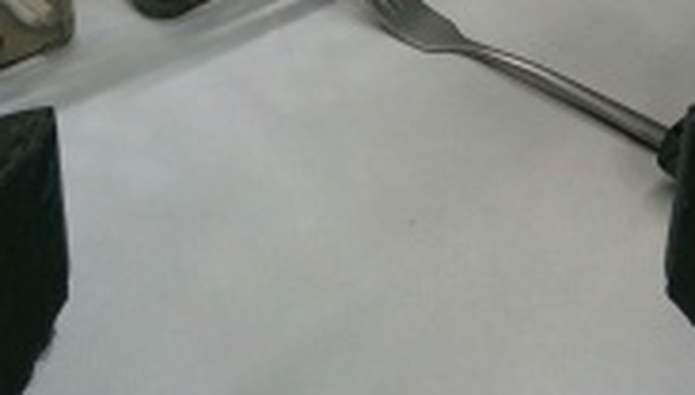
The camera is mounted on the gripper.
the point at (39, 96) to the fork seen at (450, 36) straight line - 6 inches
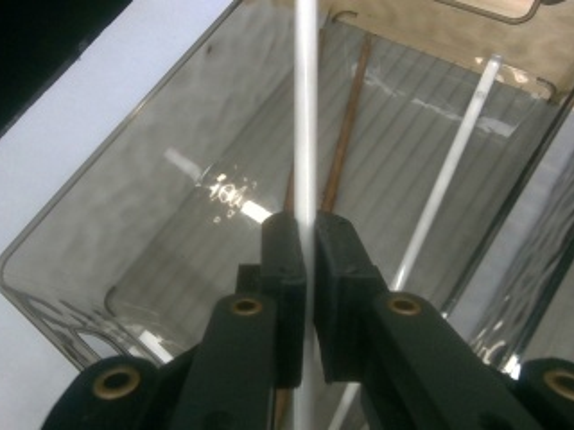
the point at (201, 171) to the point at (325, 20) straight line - 5 inches
